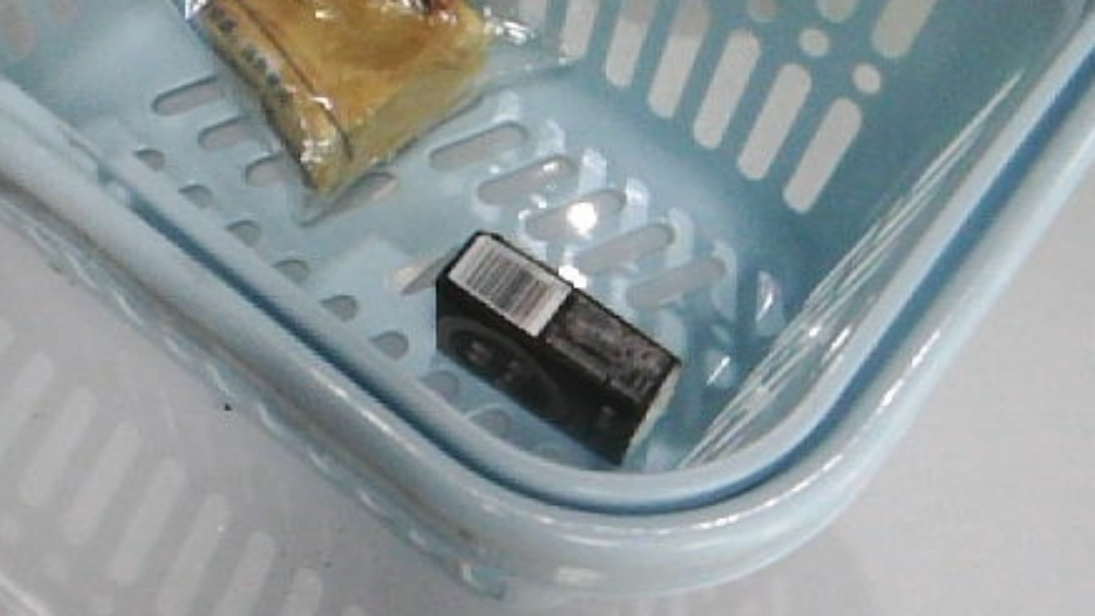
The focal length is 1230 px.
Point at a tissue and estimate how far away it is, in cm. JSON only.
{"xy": [555, 346], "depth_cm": 35.3}
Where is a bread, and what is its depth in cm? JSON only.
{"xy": [344, 31], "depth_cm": 39.9}
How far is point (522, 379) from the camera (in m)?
0.379
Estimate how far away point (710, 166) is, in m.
0.430
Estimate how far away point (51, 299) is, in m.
0.415
